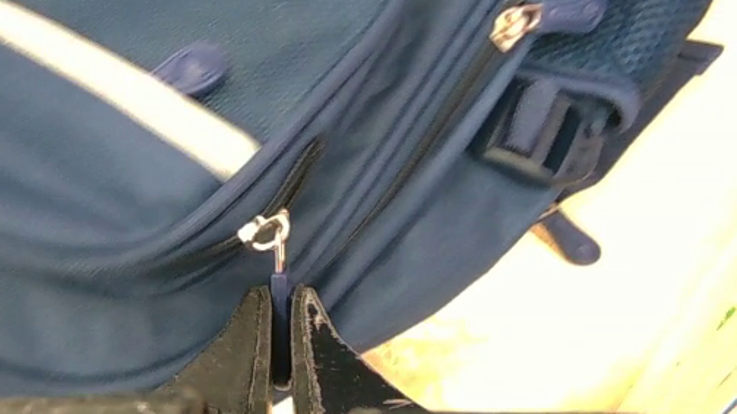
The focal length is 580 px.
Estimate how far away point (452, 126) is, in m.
0.20
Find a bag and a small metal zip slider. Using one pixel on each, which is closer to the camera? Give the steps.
Bag: at (88, 70), depth ≈ 15.0 cm
Small metal zip slider: at (578, 12), depth ≈ 19.7 cm
Depths: 15.0 < 19.7
Closer to the camera: bag
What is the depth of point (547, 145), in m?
0.20
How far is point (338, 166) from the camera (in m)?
0.18
